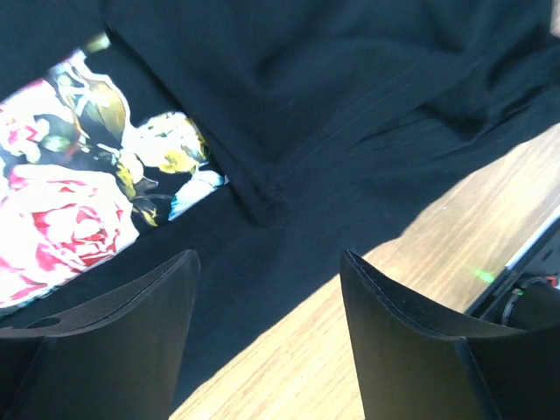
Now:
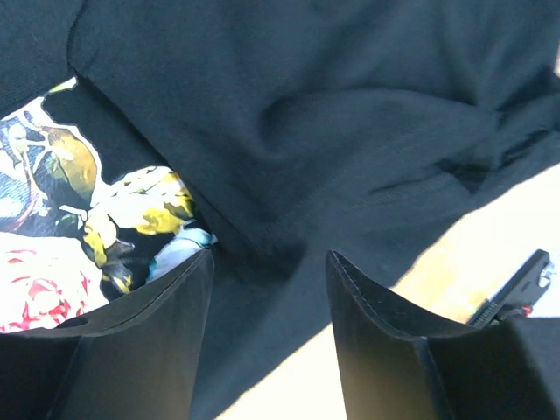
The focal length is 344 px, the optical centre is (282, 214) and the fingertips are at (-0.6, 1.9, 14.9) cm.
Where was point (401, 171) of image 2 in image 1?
[390, 115]
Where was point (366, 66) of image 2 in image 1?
[352, 16]
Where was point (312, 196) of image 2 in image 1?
[309, 139]
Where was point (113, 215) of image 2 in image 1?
[140, 155]
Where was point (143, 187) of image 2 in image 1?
[164, 131]
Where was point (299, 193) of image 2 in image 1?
[297, 135]
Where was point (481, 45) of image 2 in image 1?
[466, 2]
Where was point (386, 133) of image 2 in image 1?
[373, 79]
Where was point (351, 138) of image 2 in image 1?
[341, 83]
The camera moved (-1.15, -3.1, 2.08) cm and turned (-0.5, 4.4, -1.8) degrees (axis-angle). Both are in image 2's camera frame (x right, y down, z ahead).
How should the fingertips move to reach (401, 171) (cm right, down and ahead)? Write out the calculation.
Same point in image 1: (390, 115)
Lens distortion: small
Without the rotation = (390, 115) rotated by (0.5, -4.4, 1.8) degrees = (365, 117)
Parallax in y = 117 − 171 = -54 px
Pixels from centre = 117 − 214 = -97 px
Depth = (focal length × move down − pixels from centre × move ahead) ÷ parallax = (344 × (-3.1) − (-97) × 2.08) ÷ (-54) = (-1066.4 − (-201.76)) ÷ (-54) = -864.64 ÷ (-54) = 16.0 cm
Right of the camera = (x − centre x) × depth ÷ focal length = (401 − 282) × 16.0 ÷ 344 = 5.5 cm
Down from the camera = (y − centre y) × depth ÷ focal length = (171 − 214) × 16.0 ÷ 344 = -2.0 cm
From the fingertips = (right, down, depth) − fingertips = (5.5, -2.0, 16.0) − (-0.6, 1.9, 14.9) = (6.1, -3.9, 1.1) cm
Is that point where the fingertips would close? no
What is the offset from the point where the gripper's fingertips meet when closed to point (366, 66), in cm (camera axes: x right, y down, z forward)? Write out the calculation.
Same point in image 1: (352, 16)
Lens distortion: small
Without the rotation = (352, 16) rotated by (0.5, -4.4, 1.8) degrees = (331, 17)
Parallax in y = 17 − 66 = -49 px
Pixels from centre = 17 − 214 = -197 px
Depth = (focal length × move down − pixels from centre × move ahead) ÷ parallax = (344 × (-3.1) − (-197) × 2.08) ÷ (-49) = (-1066.4 − (-409.76)) ÷ (-49) = -656.64 ÷ (-49) = 13.4 cm
Right of the camera = (x − centre x) × depth ÷ focal length = (366 − 282) × 13.4 ÷ 344 = 3.3 cm
Down from the camera = (y − centre y) × depth ÷ focal length = (66 − 214) × 13.4 ÷ 344 = -5.8 cm
From the fingertips = (right, down, depth) − fingertips = (3.3, -5.8, 13.4) − (-0.6, 1.9, 14.9) = (3.9, -7.7, -1.5) cm
Is that point where the fingertips would close? no
